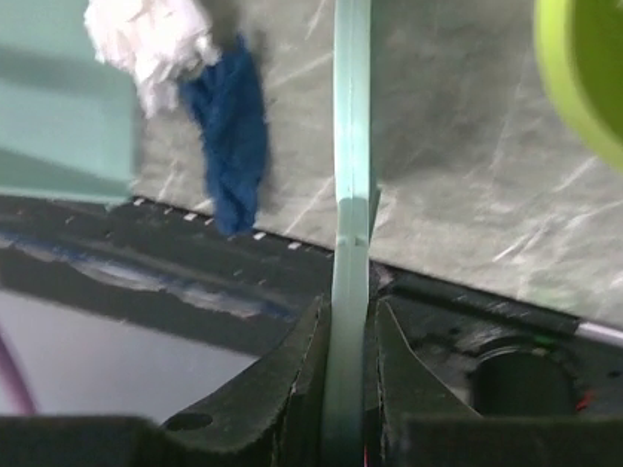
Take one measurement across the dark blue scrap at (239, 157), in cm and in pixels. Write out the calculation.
True size ≈ 7.7 cm
Edge pixels: (213, 65), (255, 214)
Size in pixels = √((255 − 213)² + (214 − 65)²) = 155 px
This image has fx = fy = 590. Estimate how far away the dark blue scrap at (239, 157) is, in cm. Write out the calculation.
Distance from the camera = focal length × true size ÷ size in pixels = 590 × 7.7 ÷ 155 = 29.3 cm
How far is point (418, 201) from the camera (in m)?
0.304
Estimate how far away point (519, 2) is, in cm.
23.2
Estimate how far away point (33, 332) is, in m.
0.436
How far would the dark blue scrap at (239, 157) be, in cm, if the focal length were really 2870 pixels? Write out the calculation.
Distance from the camera = focal length × true size ÷ size in pixels = 2870 × 7.7 ÷ 155 = 142.6 cm
